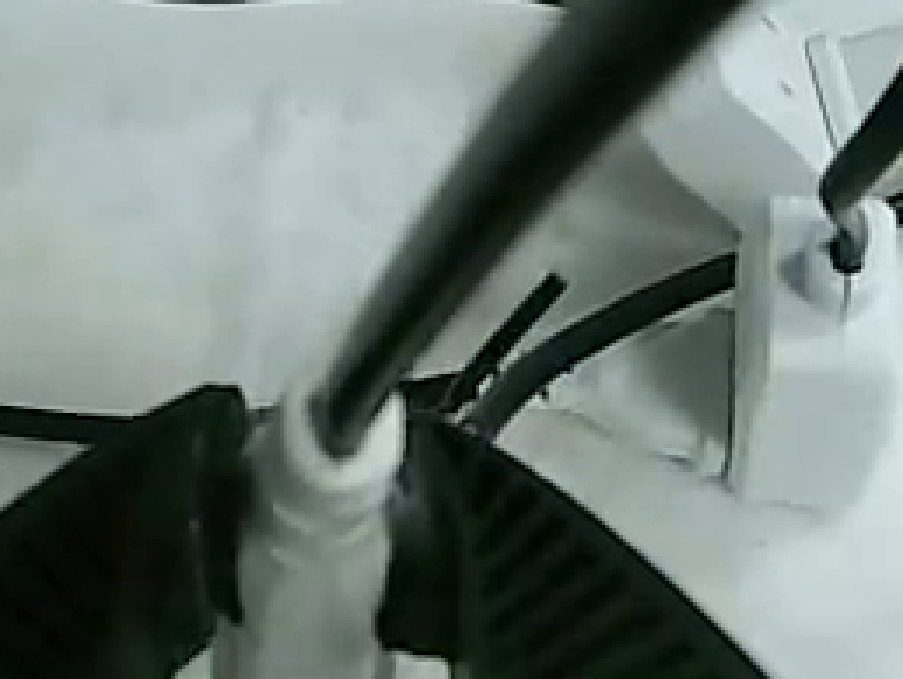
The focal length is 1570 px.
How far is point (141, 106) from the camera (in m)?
0.294
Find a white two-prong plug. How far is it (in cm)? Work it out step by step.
Pixel: (295, 614)
Edges: (236, 560), (386, 567)
Apparent size = √((386 − 236)² + (567 − 560)²) = 150 px
Actual size ≈ 1.2 cm
Distance = focal length × actual size / apparent size = 1570 × 1.2 / 150 = 12.6 cm
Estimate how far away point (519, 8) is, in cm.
29.5
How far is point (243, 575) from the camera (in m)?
0.124
